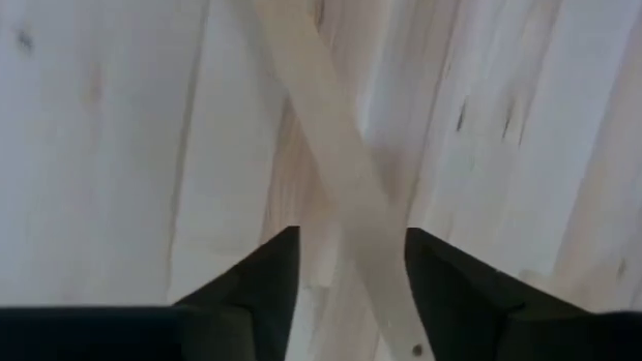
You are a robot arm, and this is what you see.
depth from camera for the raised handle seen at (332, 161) roughly 179 mm
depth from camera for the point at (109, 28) roughly 159 mm
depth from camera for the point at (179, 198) roughly 175 mm
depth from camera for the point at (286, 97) roughly 172 mm
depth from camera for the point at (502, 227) roughly 194 mm
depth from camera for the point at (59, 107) roughly 163 mm
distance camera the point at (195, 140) roughly 171 mm
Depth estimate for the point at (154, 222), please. roughly 176 mm
